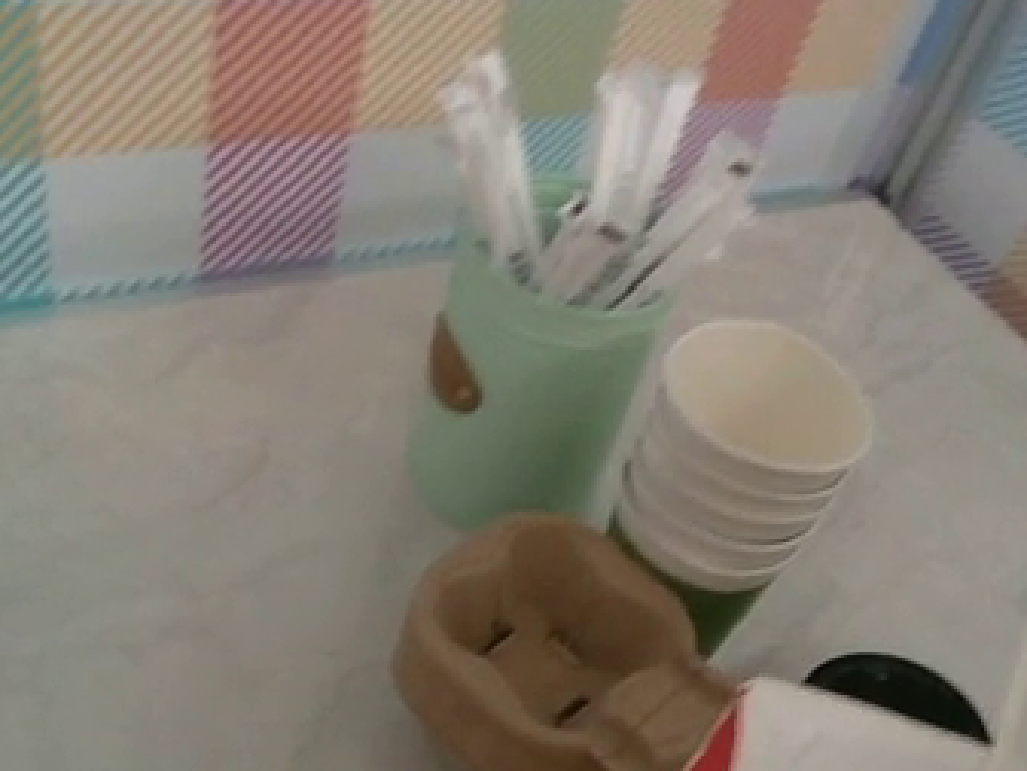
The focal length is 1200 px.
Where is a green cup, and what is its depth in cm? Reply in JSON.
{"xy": [531, 373], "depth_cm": 54.2}
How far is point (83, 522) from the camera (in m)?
0.57
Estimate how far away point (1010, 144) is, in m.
0.95
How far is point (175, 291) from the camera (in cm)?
71.0
